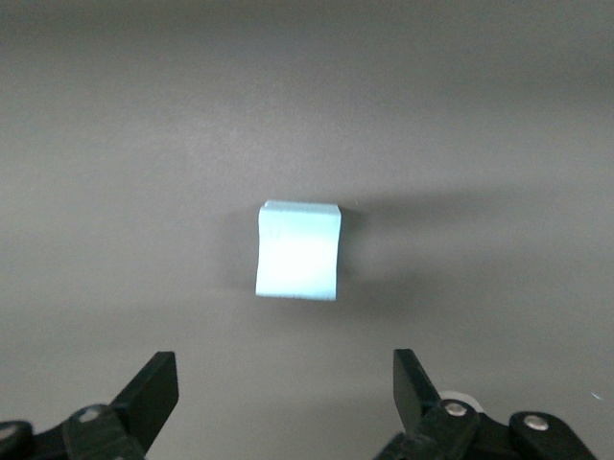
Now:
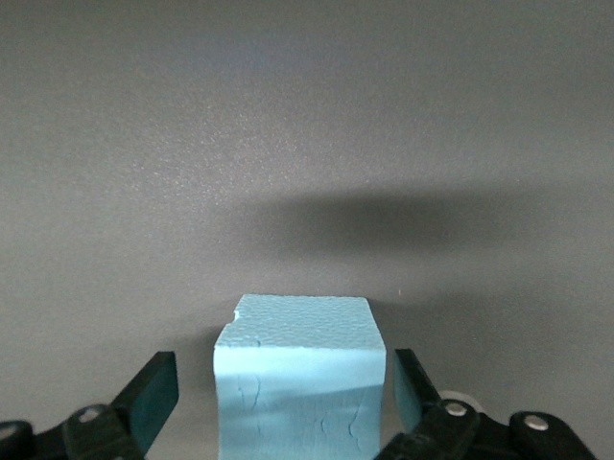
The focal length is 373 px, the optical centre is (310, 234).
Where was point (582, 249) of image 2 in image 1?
[458, 182]
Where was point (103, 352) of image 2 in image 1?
[187, 231]
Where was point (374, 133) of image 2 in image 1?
[345, 112]
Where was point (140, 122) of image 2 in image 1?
[216, 100]
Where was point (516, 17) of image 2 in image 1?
[425, 51]
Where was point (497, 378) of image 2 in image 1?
[409, 254]
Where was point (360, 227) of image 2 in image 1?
[335, 164]
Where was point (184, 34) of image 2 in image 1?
[243, 52]
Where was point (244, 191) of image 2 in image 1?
[272, 141]
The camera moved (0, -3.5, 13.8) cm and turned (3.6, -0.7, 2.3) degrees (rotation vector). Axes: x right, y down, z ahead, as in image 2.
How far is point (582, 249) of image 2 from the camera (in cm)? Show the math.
Match in image 1: (458, 182)
Lens distortion: small
Corrected for the turn = (458, 182) rotated by (-3.6, 0.7, -2.3) degrees = (460, 200)
Parallax in x = 460 - 582 = -122 px
Pixels from centre = 460 - 310 = 150 px
Depth = (focal length * move right - pixels from centre * move ahead) / parallax = (373 * 0 - 150 * 13.8) / (-122) = (0 - 2070) / (-122) = -2070 / (-122) = 17.0 cm
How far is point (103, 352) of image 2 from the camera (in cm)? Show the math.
Match in image 1: (187, 231)
Lens distortion: small
Corrected for the turn = (187, 231) rotated by (-3.6, 0.7, -2.3) degrees = (192, 259)
Parallax in y = 259 - 352 = -93 px
Pixels from centre = 259 - 234 = 25 px
Depth = (focal length * move down - pixels from centre * move ahead) / parallax = (373 * (-3.5) - 25 * 13.8) / (-93) = (-1305.5 - 345) / (-93) = -1650.5 / (-93) = 17.7 cm
